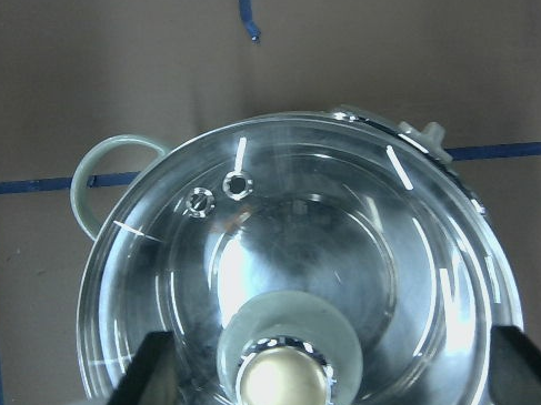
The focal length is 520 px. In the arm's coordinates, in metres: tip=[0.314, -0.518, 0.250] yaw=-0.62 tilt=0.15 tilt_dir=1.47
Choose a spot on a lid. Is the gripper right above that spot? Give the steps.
Lid: pixel (328, 208)
Where the gripper would land: (330, 240)
Error right in the picture ≈ -0.001 m
Error up in the picture ≈ 0.024 m
Picture right, in the arm's axes = (cos(yaw), sin(yaw)) = (cos(-0.62), sin(-0.62)) = (0.814, -0.581)
Picture up, in the arm's axes = (-sin(yaw), cos(yaw)) = (0.581, 0.814)
Move = error right · picture right + error up · picture up = -0.001 · (0.814, -0.581) + 0.024 · (0.581, 0.814) = (0.013, 0.020) m
Goal = tip + move = (0.314, -0.518) + (0.013, 0.020) = (0.327, -0.498) m
Length of the move = √(0.013² + 0.020²) = 0.024 m
Lined up (within 0.02 m)? 0.024 ≥ 0.02, so no
